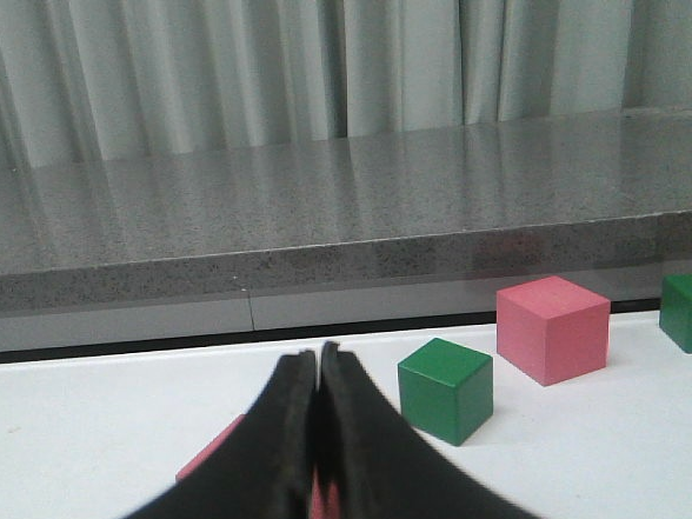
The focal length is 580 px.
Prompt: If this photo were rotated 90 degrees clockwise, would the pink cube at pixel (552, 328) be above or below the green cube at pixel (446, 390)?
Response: below

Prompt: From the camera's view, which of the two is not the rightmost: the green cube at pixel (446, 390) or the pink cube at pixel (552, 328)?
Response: the green cube

